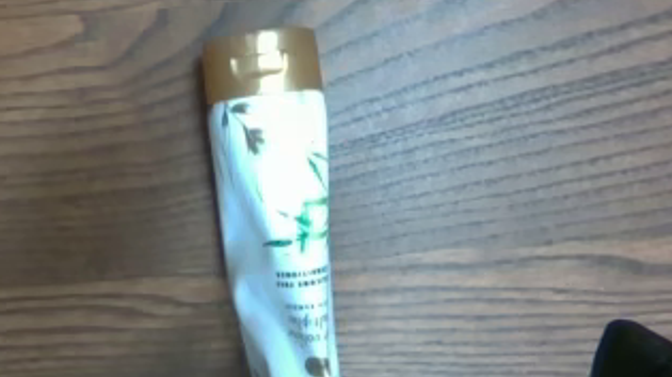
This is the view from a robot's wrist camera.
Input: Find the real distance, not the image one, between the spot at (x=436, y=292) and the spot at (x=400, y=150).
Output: About 65 millimeters
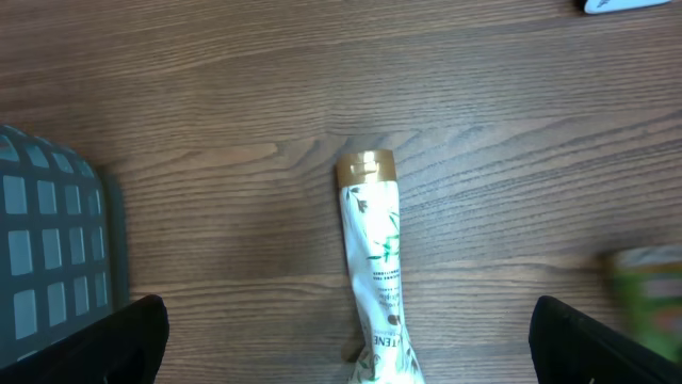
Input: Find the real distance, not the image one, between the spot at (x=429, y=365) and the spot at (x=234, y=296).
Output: About 184 millimeters
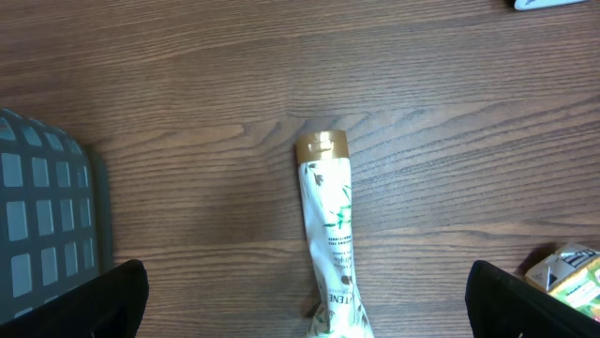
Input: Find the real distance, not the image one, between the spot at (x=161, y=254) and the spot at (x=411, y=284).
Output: About 258 millimeters
